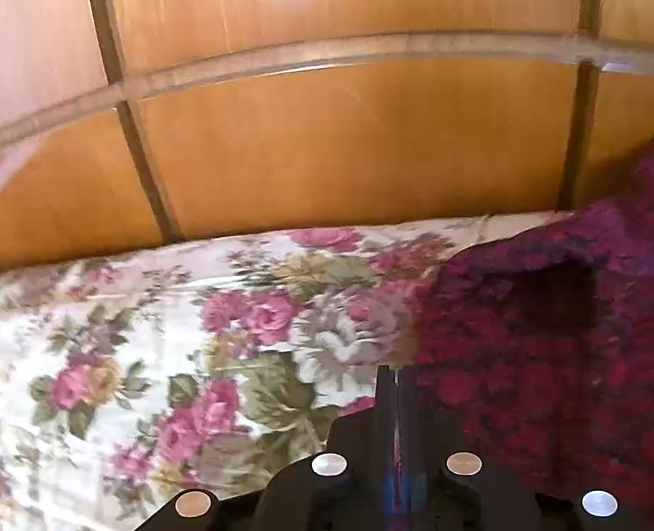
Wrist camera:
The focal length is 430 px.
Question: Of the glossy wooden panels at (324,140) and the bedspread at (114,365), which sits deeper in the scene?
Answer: The glossy wooden panels.

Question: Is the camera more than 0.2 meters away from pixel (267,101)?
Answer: Yes.

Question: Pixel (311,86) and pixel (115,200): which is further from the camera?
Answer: Pixel (115,200).

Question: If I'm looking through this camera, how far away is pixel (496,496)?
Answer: ~0.064 meters.

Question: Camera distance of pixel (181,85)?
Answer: ~0.315 meters.

